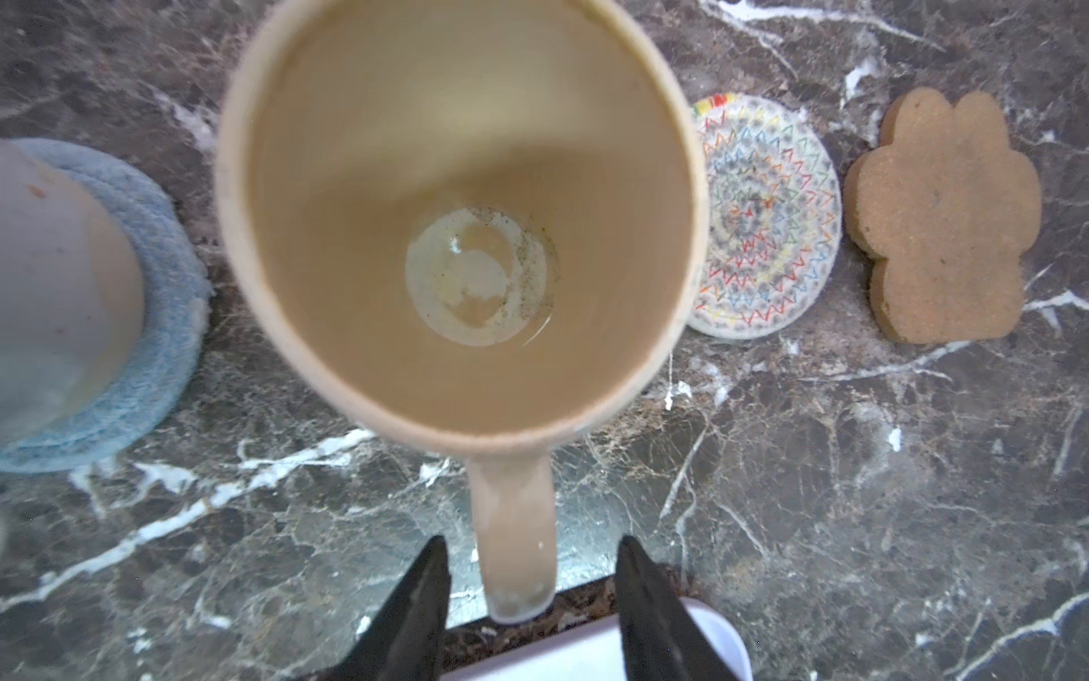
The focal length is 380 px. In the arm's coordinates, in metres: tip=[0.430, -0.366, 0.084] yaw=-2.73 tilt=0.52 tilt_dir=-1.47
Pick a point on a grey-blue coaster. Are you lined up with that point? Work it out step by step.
Grey-blue coaster: pixel (119, 417)
Spot straight below the gripper: (527, 560)
Error right in the picture ~ -0.136 m
Error up in the picture ~ 0.027 m
Picture right, in the arm's axes = (cos(yaw), sin(yaw)) = (cos(-2.73), sin(-2.73)) = (-0.916, -0.400)
Picture up, in the arm's axes = (-sin(yaw), cos(yaw)) = (0.400, -0.916)
Move = error right * picture right + error up * picture up = -0.136 * (-0.916, -0.400) + 0.027 * (0.400, -0.916) = (0.135, 0.030) m
New position = tip + move = (0.430, -0.366) + (0.135, 0.030) = (0.565, -0.336) m
Distance to move = sqrt(0.135**2 + 0.030**2) = 0.138 m
Lined up (within 0.02 m)? 0.138 >= 0.02, so no
